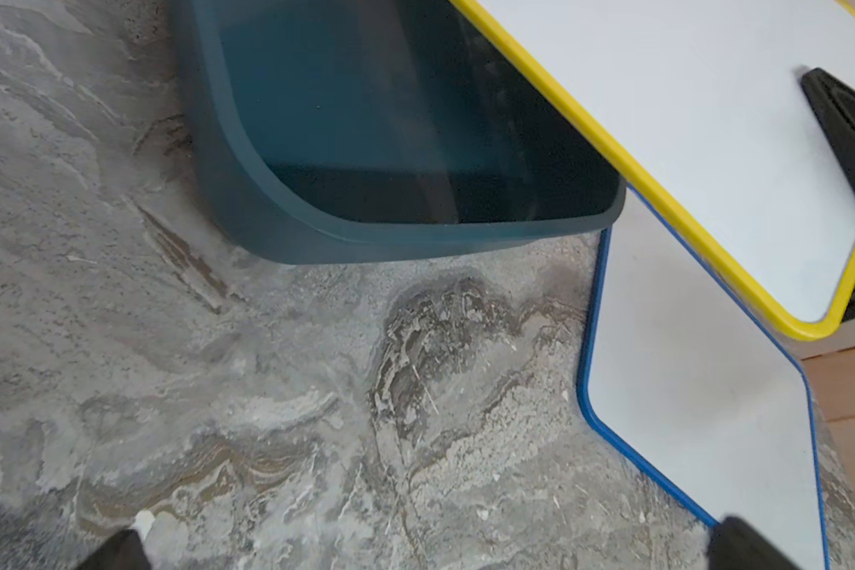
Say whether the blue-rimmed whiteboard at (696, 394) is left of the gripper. no
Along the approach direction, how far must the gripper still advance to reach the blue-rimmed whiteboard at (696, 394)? 0.263 metres
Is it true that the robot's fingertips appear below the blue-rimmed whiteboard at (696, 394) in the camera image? yes
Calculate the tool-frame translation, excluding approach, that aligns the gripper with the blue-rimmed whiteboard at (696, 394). 0.199 metres right; 0.213 metres down
